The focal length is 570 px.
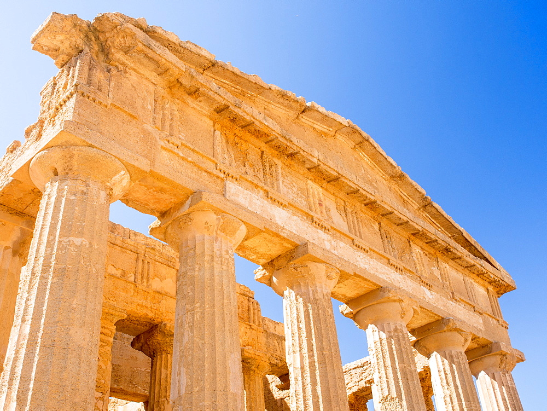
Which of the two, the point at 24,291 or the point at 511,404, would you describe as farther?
the point at 511,404

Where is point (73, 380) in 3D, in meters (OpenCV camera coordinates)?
(-2.07, 1.81, 5.86)

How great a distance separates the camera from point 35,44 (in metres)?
8.70

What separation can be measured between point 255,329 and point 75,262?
8768mm

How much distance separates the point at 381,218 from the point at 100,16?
7.69 m

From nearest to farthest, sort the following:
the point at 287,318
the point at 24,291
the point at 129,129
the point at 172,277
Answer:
the point at 24,291 < the point at 129,129 < the point at 287,318 < the point at 172,277

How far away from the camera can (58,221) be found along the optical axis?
22.5 ft

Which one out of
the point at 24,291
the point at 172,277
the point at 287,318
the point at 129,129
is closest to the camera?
the point at 24,291

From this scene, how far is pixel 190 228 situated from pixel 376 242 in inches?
216

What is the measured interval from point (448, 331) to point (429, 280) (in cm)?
127

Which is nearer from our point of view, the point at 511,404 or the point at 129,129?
the point at 129,129

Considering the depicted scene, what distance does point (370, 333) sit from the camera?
1202cm

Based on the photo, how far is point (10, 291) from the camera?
29.5 ft

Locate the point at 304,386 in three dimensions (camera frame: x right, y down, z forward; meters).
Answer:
(0.51, 2.97, 9.29)

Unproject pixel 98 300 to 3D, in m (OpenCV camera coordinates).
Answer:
(-2.05, 1.12, 6.65)

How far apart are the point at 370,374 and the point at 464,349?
395cm

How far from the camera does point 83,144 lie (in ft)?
24.7

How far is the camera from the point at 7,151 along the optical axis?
30.8 feet

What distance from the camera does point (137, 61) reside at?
9.18 m

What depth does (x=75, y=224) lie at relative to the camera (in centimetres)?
689

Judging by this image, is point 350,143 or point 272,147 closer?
point 272,147

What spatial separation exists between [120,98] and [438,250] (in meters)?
9.59

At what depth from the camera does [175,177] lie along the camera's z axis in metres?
8.56
